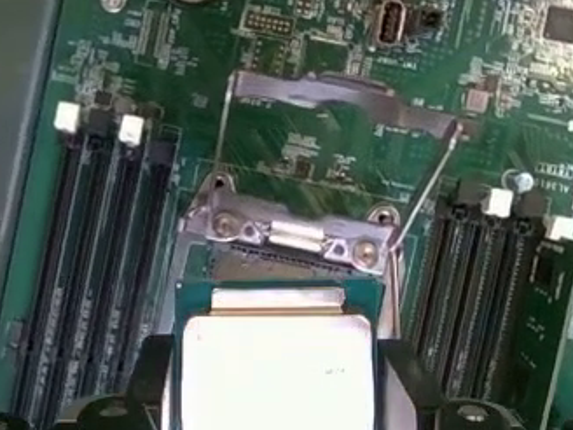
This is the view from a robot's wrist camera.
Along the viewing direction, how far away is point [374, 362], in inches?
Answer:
5.6 inches
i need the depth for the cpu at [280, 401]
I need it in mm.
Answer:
139 millimeters
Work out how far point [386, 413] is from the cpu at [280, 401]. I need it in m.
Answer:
0.021 meters
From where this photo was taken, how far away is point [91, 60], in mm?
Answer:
220 millimeters
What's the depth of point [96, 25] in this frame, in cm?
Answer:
21.9 centimeters
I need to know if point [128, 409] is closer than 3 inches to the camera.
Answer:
No
